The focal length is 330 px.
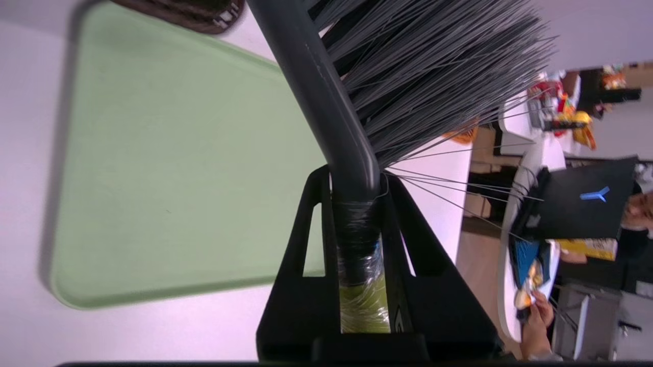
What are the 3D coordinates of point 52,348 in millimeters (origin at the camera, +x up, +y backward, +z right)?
(-139, -278, -234)

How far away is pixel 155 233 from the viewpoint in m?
0.325

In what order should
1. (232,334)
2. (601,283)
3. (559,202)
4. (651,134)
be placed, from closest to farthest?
(232,334) → (559,202) → (651,134) → (601,283)

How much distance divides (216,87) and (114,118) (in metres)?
0.104

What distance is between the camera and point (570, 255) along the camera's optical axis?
138.3cm

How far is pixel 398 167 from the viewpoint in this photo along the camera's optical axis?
60.8 centimetres

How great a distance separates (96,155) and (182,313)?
0.184m

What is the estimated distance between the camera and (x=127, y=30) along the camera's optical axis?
0.292 m

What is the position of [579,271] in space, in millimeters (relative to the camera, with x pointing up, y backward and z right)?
(-820, -3108, 2422)

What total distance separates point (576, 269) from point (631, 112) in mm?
1473

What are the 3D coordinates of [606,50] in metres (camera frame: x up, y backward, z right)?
(0.239, -0.573, 0.494)

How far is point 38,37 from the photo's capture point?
25.3 cm

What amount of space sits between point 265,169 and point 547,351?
50.08 inches

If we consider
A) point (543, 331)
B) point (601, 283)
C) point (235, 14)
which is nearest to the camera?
point (235, 14)

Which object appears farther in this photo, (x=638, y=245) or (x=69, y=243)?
(x=638, y=245)

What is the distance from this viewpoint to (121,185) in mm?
301

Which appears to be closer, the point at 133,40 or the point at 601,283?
the point at 133,40

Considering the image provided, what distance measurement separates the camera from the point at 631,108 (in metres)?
2.680

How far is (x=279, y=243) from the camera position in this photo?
0.433 metres

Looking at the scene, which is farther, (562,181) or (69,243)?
(562,181)

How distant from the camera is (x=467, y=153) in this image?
2.643 feet

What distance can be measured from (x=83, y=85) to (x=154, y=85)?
5.7 centimetres

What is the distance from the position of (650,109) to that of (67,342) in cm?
373.1
